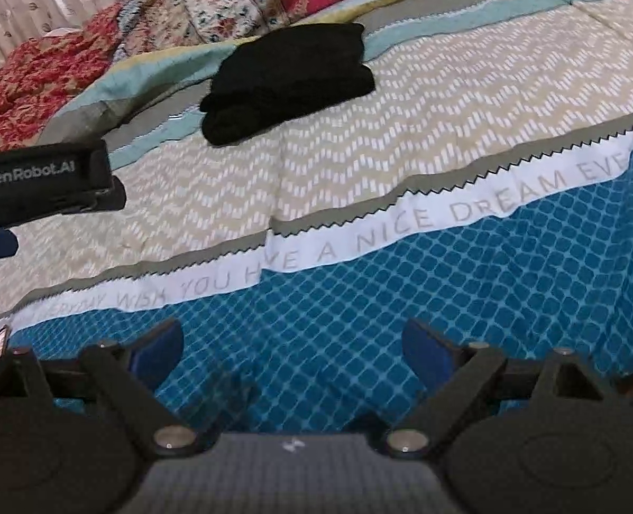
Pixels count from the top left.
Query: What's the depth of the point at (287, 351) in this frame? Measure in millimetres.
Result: The camera is 246 mm from the point at (287, 351).
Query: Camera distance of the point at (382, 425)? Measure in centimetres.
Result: It's about 20.5 cm away.
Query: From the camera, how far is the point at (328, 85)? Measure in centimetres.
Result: Depth: 43.3 cm.
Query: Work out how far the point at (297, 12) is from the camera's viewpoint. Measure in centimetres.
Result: Estimated at 65.9 cm.
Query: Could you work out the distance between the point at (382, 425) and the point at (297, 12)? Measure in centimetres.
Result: roughly 72.7 cm
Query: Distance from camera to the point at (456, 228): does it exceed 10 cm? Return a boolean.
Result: true
